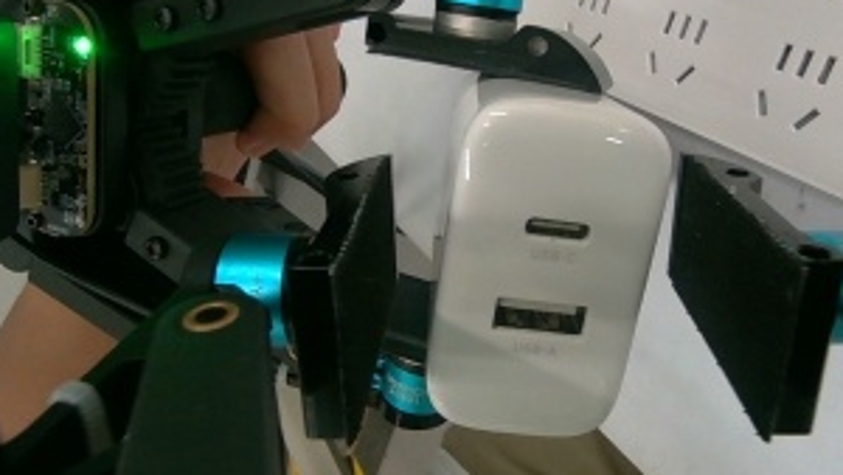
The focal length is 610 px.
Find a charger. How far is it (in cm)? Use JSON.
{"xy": [549, 167], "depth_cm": 6.3}
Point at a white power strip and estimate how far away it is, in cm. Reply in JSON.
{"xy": [791, 40], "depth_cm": 17.4}
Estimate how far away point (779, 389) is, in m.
0.085
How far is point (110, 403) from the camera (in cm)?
7.5
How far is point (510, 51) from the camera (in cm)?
8.1
